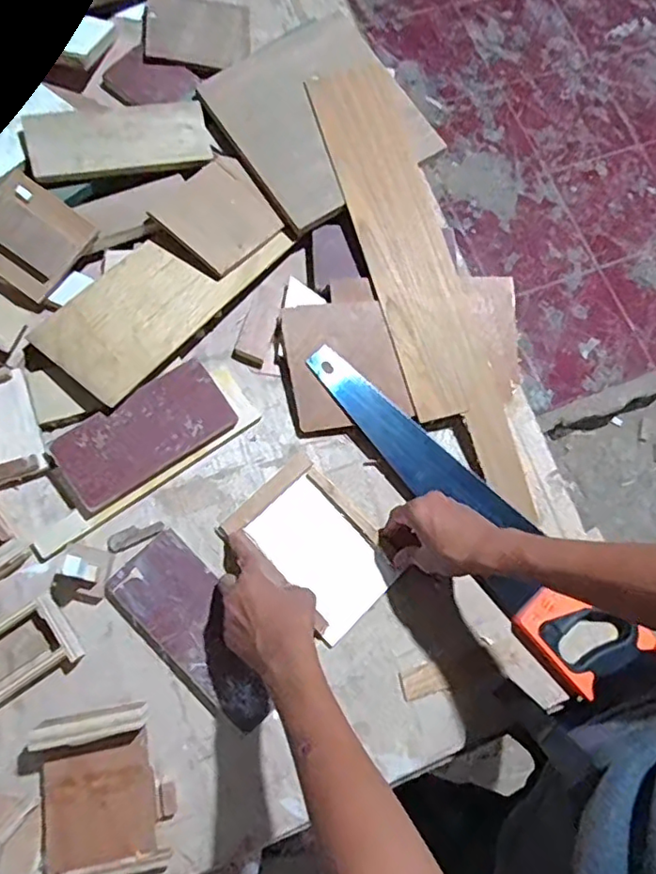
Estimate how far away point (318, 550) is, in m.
0.67
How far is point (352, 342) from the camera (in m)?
0.71
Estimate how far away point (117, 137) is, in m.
0.73
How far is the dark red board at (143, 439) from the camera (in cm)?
65.9
